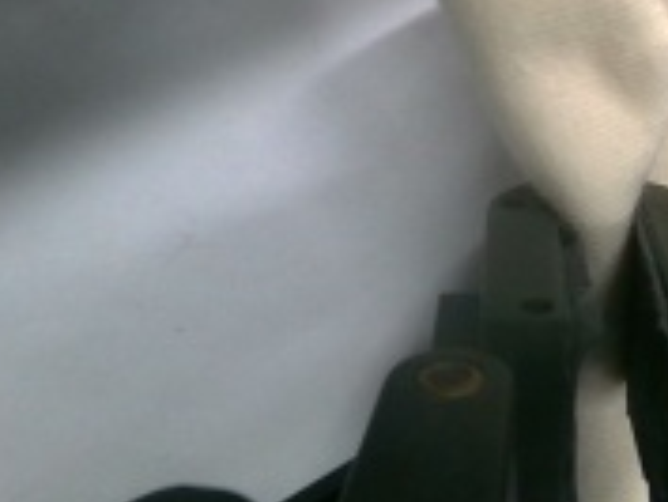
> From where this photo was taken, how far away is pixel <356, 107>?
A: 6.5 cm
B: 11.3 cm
B
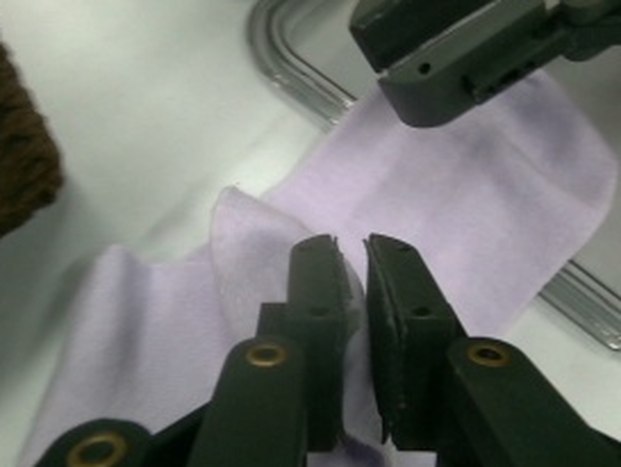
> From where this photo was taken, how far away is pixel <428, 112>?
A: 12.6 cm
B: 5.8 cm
A
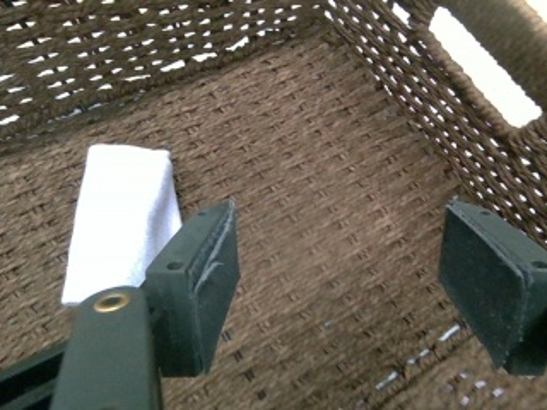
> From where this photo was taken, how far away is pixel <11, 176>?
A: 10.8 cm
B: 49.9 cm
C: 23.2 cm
C
